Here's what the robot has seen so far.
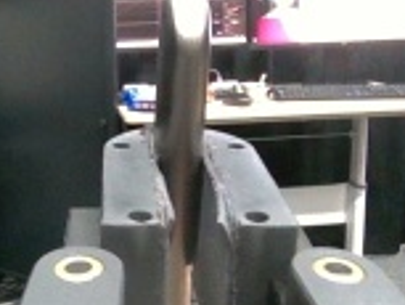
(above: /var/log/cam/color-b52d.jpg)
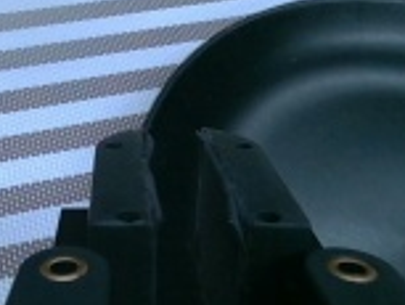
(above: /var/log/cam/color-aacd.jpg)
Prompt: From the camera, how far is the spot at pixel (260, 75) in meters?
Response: 0.23 meters

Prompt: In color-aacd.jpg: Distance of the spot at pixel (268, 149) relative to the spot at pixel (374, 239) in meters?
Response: 0.05 meters

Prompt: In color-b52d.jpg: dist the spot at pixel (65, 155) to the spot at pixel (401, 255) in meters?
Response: 1.51 meters

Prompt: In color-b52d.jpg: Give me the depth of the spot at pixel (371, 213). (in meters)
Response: 2.44 meters

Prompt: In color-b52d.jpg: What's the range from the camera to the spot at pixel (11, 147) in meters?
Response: 1.82 meters

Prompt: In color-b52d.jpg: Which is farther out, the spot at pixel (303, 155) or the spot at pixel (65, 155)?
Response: the spot at pixel (303, 155)

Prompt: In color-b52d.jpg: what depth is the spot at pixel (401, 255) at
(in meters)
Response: 2.51 meters

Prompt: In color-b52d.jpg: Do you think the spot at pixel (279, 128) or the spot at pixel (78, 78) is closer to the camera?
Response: the spot at pixel (78, 78)

